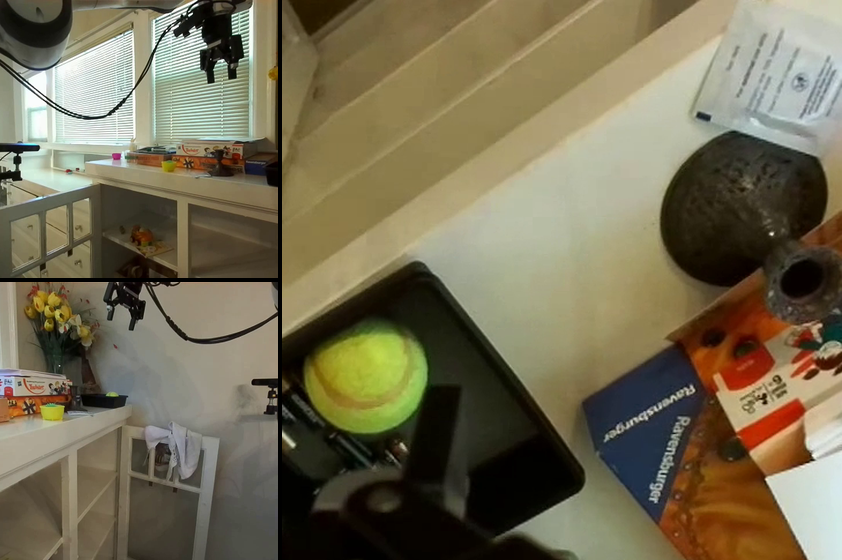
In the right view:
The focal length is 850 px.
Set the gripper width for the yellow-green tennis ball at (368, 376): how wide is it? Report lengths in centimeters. 6.3 centimeters
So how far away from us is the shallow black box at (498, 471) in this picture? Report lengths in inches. 20.2 inches
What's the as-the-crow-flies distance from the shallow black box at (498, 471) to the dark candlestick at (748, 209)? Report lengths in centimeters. 21.3 centimeters
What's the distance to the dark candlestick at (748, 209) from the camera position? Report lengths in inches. 17.7 inches
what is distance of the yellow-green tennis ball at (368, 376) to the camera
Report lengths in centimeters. 43.7 centimeters
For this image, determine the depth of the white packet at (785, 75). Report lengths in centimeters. 42.6 centimeters
